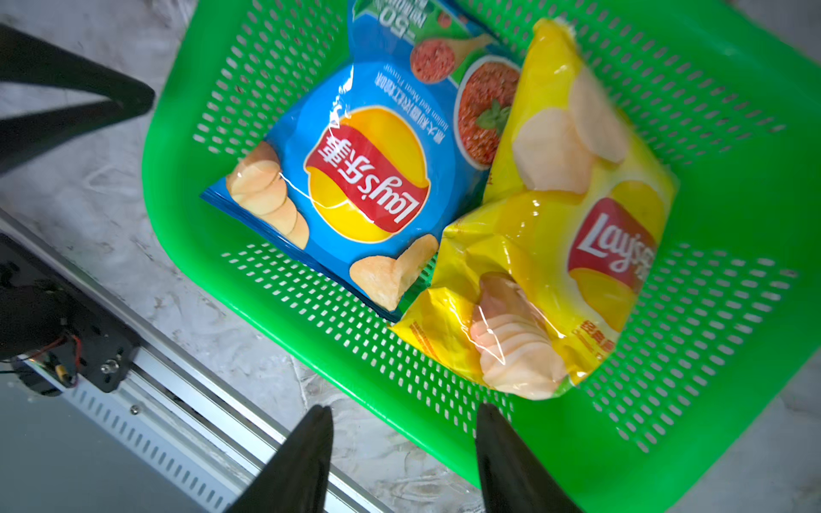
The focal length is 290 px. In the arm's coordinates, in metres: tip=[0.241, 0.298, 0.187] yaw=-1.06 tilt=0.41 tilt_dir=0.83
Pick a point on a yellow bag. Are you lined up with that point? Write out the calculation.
Yellow bag: pixel (520, 314)
Going straight down, the gripper lands at: (421, 345)
Offset right in the picture ≈ 0.052 m
Offset up in the picture ≈ 0.017 m
Picture right, in the arm's axes = (cos(yaw), sin(yaw)) = (cos(-1.06), sin(-1.06)) = (0.489, -0.872)
Picture up, in the arm's axes = (-sin(yaw), cos(yaw)) = (0.872, 0.489)
Move = offset right * picture right + offset up * picture up = 0.052 * (0.489, -0.872) + 0.017 * (0.872, 0.489) = (0.040, -0.037) m
Target = tip + move = (0.241, 0.298) + (0.040, -0.037) = (0.281, 0.261) m
Distance to move = sqrt(0.040^2 + (-0.037)^2) = 0.054 m
Lined up (within 0.02 m)? 0.054 >= 0.02, so no
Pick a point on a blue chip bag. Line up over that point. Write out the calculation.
Blue chip bag: pixel (366, 169)
Going straight down, the gripper lands at: (421, 345)
Offset right in the picture ≈ -0.036 m
Offset up in the picture ≈ 0.093 m
Picture right, in the arm's axes = (cos(yaw), sin(yaw)) = (cos(-1.06), sin(-1.06)) = (0.489, -0.872)
Picture up, in the arm's axes = (-sin(yaw), cos(yaw)) = (0.872, 0.489)
Move = offset right * picture right + offset up * picture up = -0.036 * (0.489, -0.872) + 0.093 * (0.872, 0.489) = (0.063, 0.077) m
Target = tip + move = (0.241, 0.298) + (0.063, 0.077) = (0.304, 0.375) m
Distance to move = sqrt(0.063^2 + 0.077^2) = 0.099 m
Lined up before moving (within 0.02 m)? 0.099 >= 0.02, so no
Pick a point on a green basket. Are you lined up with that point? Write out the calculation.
Green basket: pixel (716, 91)
Going straight down, the gripper lands at: (421, 345)
Offset right in the picture ≈ 0.158 m
Offset up in the picture ≈ 0.130 m
Picture right, in the arm's axes = (cos(yaw), sin(yaw)) = (cos(-1.06), sin(-1.06)) = (0.489, -0.872)
Picture up, in the arm's axes = (-sin(yaw), cos(yaw)) = (0.872, 0.489)
Move = offset right * picture right + offset up * picture up = 0.158 * (0.489, -0.872) + 0.130 * (0.872, 0.489) = (0.191, -0.074) m
Target = tip + move = (0.241, 0.298) + (0.191, -0.074) = (0.432, 0.224) m
Distance to move = sqrt(0.191^2 + (-0.074)^2) = 0.205 m
Lined up (within 0.02 m)? 0.205 >= 0.02, so no
